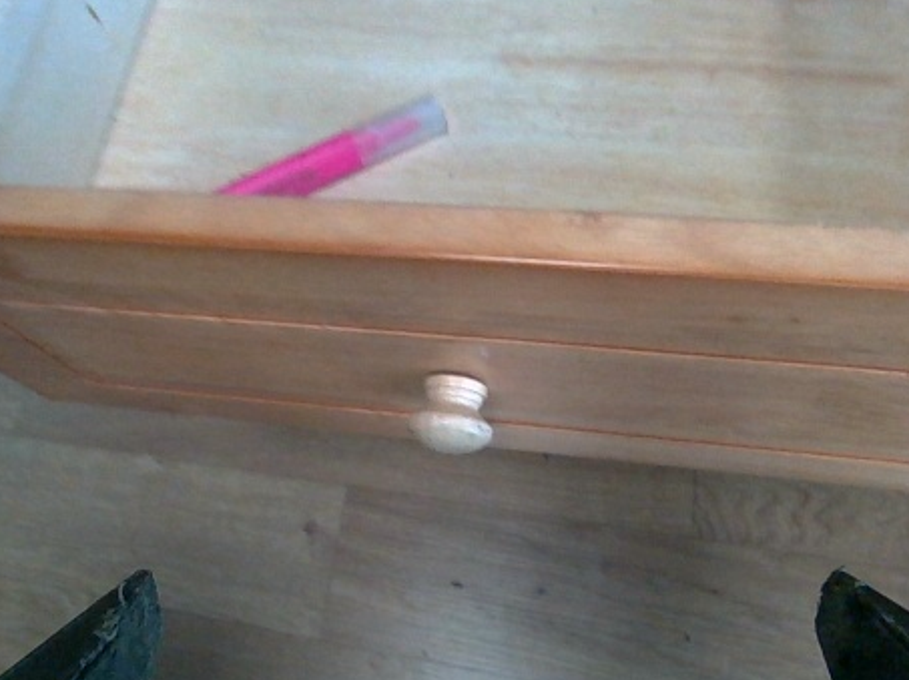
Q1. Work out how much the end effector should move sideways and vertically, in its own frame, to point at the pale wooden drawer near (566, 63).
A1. right 5.4 cm, then up 3.3 cm

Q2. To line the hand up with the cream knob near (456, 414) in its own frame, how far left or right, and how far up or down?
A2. right 0.6 cm, then down 4.4 cm

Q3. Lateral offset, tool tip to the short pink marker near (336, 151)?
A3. left 3.5 cm

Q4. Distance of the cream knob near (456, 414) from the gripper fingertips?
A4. 12.8 cm

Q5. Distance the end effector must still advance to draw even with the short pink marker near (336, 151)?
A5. 23.3 cm

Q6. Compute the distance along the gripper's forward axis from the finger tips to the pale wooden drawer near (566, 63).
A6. 26.2 cm

